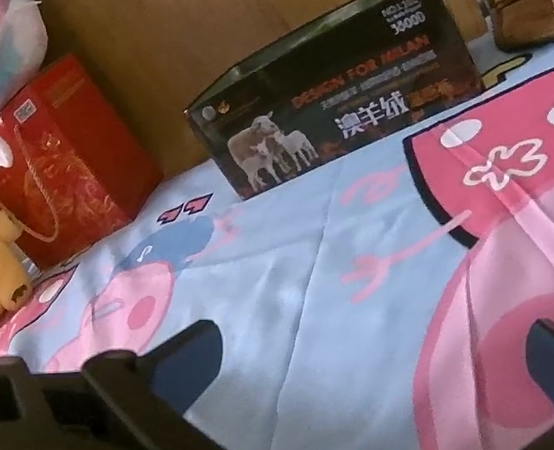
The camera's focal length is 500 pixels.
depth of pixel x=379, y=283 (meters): 0.219
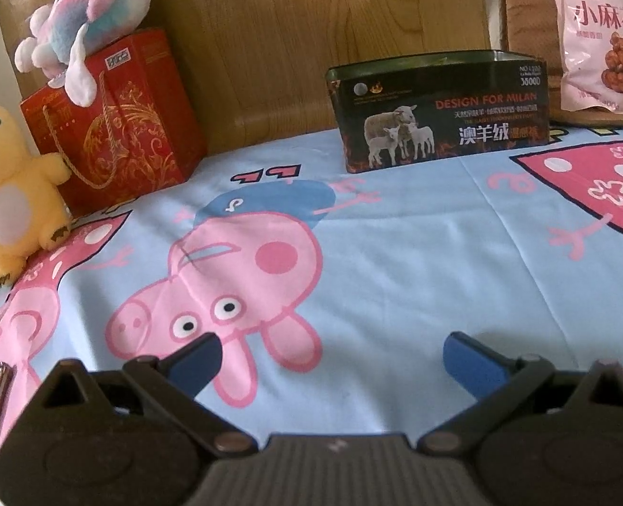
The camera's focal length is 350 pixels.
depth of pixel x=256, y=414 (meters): 0.145
